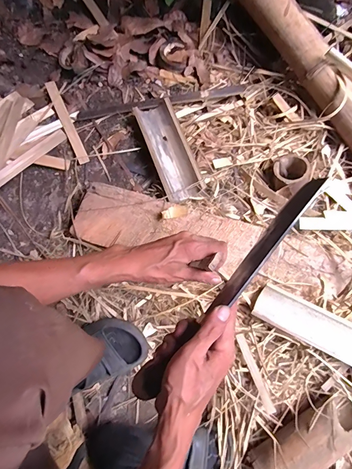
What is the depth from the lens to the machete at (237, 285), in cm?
36.6
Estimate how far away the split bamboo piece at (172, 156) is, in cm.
68.9
